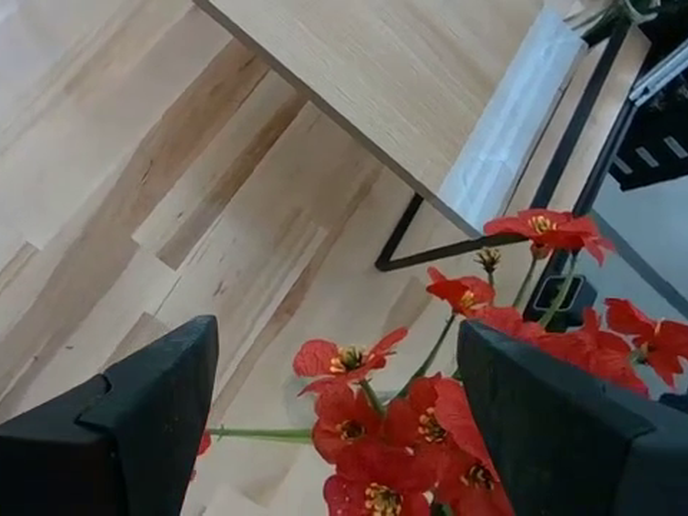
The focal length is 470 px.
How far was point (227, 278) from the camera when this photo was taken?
0.38 meters

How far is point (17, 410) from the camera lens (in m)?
0.30

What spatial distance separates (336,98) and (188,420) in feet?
0.77

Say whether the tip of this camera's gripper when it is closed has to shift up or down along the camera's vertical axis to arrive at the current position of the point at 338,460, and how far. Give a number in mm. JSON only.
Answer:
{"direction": "down", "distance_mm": 52}

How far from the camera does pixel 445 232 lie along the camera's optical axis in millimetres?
479

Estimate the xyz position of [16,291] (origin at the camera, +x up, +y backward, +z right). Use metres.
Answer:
(-0.024, -0.314, -0.237)

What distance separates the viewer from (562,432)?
76 millimetres

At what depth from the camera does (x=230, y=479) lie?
1.182 ft

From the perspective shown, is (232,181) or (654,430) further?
(232,181)

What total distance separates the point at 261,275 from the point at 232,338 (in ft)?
0.19

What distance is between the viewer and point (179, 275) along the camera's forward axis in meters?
0.36

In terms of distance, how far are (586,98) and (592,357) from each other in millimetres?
252

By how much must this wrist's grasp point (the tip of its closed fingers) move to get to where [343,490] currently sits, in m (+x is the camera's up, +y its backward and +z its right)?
(-0.056, -0.042, -0.001)

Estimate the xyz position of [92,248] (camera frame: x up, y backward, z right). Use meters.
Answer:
(0.007, -0.340, -0.193)

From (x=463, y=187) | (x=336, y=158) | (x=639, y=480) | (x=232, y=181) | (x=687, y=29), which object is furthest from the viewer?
(x=687, y=29)

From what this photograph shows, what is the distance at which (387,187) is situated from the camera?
45.8cm

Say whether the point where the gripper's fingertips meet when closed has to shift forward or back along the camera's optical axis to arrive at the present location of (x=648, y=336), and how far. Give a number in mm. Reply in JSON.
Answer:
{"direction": "forward", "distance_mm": 35}

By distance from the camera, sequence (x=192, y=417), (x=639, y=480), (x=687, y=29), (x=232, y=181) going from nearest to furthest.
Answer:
1. (x=639, y=480)
2. (x=192, y=417)
3. (x=232, y=181)
4. (x=687, y=29)

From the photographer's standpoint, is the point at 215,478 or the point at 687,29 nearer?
the point at 215,478

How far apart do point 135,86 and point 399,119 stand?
0.23m

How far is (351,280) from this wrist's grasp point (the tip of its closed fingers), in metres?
0.32

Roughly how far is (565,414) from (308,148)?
38.0 centimetres

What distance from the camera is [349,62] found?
0.936 ft

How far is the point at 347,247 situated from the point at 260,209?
0.09 meters

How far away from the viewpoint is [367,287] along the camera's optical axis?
43.5cm

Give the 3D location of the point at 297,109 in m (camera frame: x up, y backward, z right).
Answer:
(0.137, -0.428, -0.044)

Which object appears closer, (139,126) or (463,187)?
(463,187)
